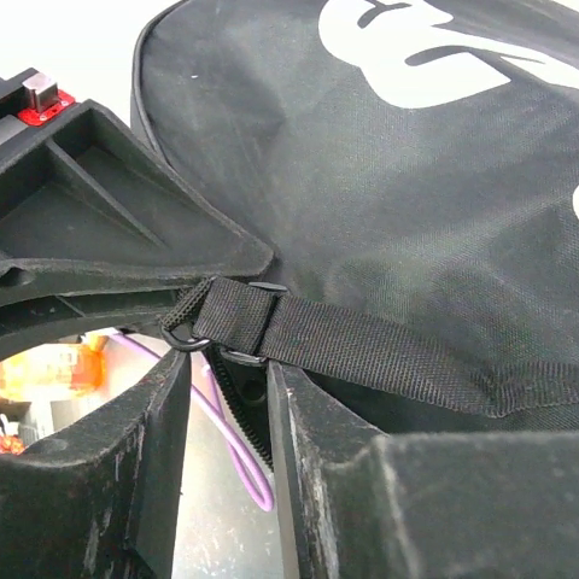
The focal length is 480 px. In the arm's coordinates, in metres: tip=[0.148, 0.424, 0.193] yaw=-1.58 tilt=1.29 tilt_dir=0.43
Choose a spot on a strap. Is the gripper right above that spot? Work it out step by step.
Strap: at (332, 340)
Where the gripper would land: (228, 354)
Error right in the image ≈ 0.033 m
Error up in the image ≈ 0.002 m
Image right, in the arm's axes = (cos(yaw), sin(yaw)) = (cos(-1.58), sin(-1.58)) = (-0.009, -1.000)
Image up, in the arm's axes = (-sin(yaw), cos(yaw)) = (1.000, -0.009)
Move = error right × image right + error up × image up = 0.033 × (-0.009, -1.000) + 0.002 × (1.000, -0.009) = (0.002, -0.033) m
Goal = tip + move = (0.148, 0.424) + (0.002, -0.033) = (0.150, 0.391) m
Length of the move = √(0.002² + (-0.033)²) = 0.033 m
Lined up (within 0.02 m)? 0.033 ≥ 0.02, so no
